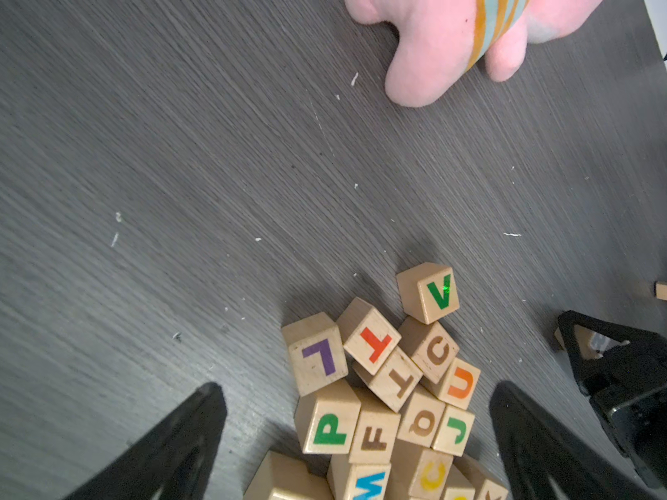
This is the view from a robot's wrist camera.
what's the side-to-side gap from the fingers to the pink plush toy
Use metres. right by 0.054 m
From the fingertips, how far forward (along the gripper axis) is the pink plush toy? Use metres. approximately 0.119 m
